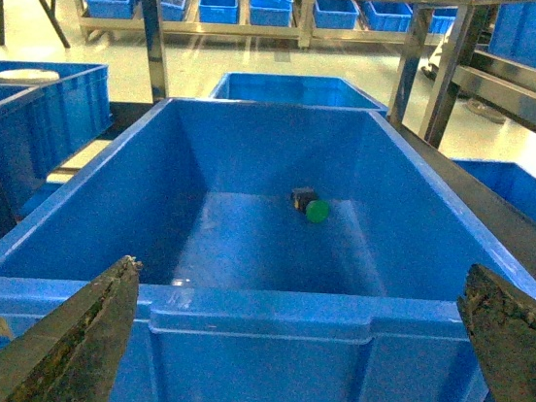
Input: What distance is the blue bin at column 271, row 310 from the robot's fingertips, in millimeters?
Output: I estimate 120 mm.
